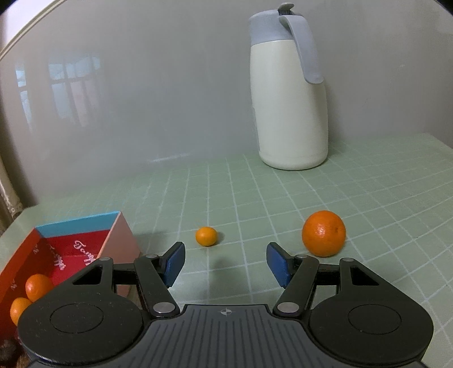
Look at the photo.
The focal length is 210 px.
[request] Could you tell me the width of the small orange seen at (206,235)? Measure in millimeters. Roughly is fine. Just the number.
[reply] 23
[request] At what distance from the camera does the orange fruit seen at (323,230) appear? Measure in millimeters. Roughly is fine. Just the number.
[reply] 168
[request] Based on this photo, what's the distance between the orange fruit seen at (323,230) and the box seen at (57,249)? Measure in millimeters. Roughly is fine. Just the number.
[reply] 337
